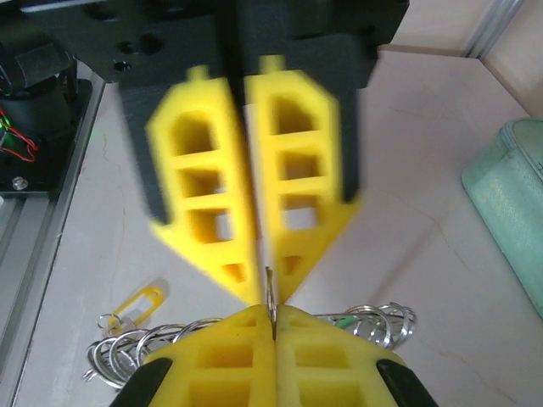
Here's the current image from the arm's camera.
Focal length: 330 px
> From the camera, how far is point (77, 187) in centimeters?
35.5 centimetres
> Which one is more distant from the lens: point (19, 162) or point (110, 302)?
point (19, 162)
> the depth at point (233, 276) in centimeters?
9.4 centimetres
